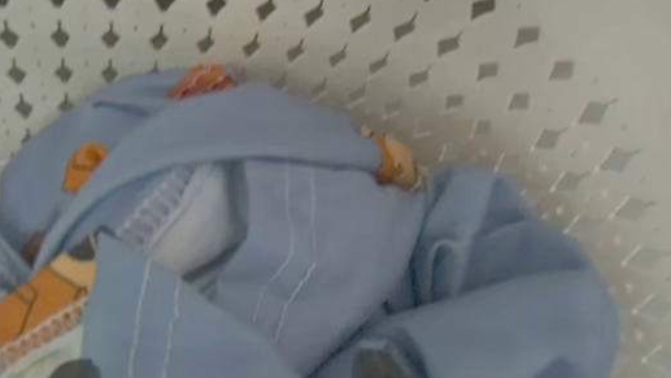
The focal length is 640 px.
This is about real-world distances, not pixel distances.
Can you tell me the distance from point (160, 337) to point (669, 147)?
0.379ft

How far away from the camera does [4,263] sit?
0.149 m

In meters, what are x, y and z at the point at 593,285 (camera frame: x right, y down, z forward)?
(0.059, 0.023, 0.156)

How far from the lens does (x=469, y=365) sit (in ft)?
0.448

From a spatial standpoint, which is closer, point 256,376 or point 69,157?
point 256,376

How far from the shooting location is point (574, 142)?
0.165 meters

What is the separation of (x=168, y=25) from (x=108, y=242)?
0.197ft

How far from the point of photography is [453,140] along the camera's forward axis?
17.9 cm

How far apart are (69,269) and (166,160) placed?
0.030m

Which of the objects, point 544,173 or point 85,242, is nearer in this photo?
point 85,242

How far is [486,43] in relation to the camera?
160 mm

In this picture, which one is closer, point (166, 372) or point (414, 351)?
point (166, 372)

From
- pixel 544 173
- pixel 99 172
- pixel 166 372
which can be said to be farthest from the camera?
pixel 544 173

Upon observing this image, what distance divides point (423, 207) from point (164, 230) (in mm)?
69

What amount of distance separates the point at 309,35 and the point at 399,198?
0.147 ft

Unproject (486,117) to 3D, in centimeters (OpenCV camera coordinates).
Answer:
(3.7, -1.8, 17.3)

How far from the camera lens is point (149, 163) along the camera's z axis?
0.133 m

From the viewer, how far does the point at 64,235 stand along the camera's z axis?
0.421 ft

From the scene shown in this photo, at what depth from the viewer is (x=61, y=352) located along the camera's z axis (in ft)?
0.377

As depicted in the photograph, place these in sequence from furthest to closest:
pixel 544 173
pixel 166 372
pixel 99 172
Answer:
1. pixel 544 173
2. pixel 99 172
3. pixel 166 372

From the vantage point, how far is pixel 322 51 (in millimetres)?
166

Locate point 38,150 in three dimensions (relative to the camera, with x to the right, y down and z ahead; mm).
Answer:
(-76, -10, 158)

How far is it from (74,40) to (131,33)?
0.045 ft
